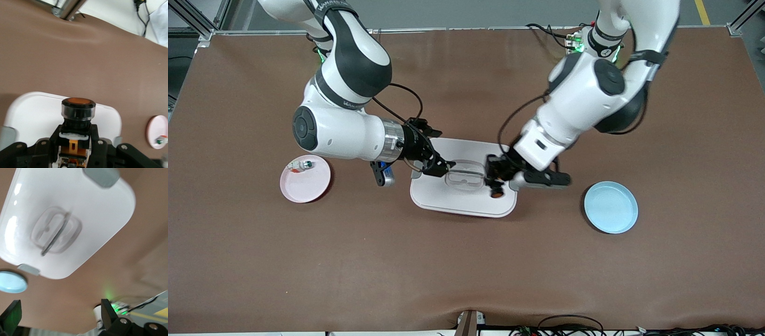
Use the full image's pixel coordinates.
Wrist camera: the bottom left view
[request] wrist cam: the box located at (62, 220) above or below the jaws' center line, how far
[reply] Up 0.113 m
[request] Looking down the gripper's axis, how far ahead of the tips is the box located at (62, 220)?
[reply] 0.147 m
